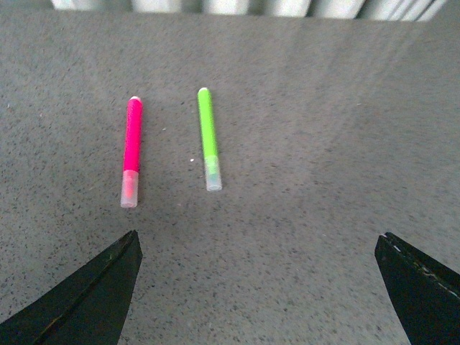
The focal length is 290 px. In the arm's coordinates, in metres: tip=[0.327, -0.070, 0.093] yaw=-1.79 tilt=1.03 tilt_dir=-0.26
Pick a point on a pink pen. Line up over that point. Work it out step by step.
Pink pen: at (130, 182)
Spot straight below the gripper: (223, 296)
Error right in the picture ≈ -0.095 m
Error up in the picture ≈ 0.101 m
Picture right, in the arm's axes = (cos(yaw), sin(yaw)) = (cos(-1.79), sin(-1.79)) = (-0.217, -0.976)
Picture up, in the arm's axes = (-sin(yaw), cos(yaw)) = (0.976, -0.217)
Move = error right · picture right + error up · picture up = -0.095 · (-0.217, -0.976) + 0.101 · (0.976, -0.217) = (0.119, 0.071) m
Goal = tip + move = (0.327, -0.070) + (0.119, 0.071) = (0.446, 0.001) m
Length of the move = √(0.119² + 0.071²) = 0.139 m
Lined up to begin with (within 0.02 m)? 0.139 ≥ 0.02, so no
